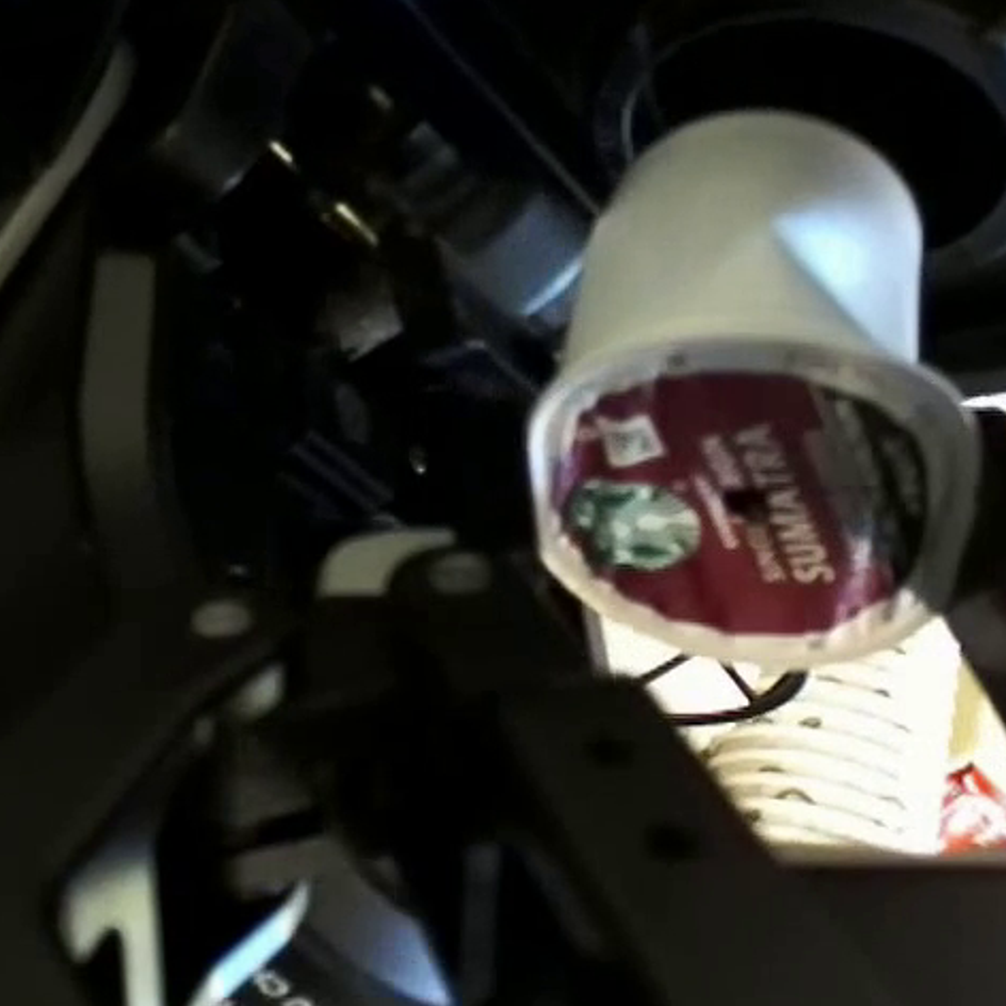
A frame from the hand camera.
### With the gripper camera view in mind, would the white coffee pod be wider than 9.1cm?
No.

### Toward which side of the image, left or right, must the white coffee pod move to be horizontally centred?
Left.

